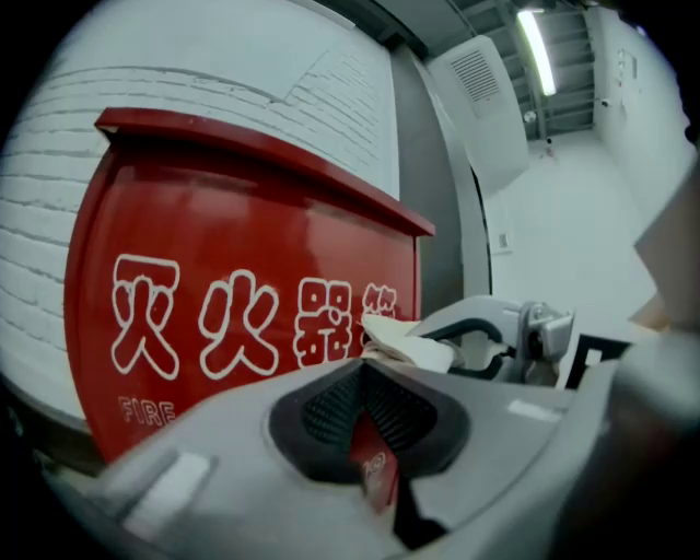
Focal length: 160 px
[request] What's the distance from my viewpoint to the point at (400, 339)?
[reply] 139 millimeters
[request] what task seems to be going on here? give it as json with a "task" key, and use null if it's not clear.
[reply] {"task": null}
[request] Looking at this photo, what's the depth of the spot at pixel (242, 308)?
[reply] 87 millimeters
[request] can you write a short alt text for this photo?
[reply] a fisheye view from a gripper facing a red box with white chinese lettering against a white brick wall.
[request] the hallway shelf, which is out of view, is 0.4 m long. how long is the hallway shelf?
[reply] 0.4 m
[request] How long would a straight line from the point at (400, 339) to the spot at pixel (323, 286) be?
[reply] 83 millimeters
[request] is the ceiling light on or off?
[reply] the long ceiling light is on.
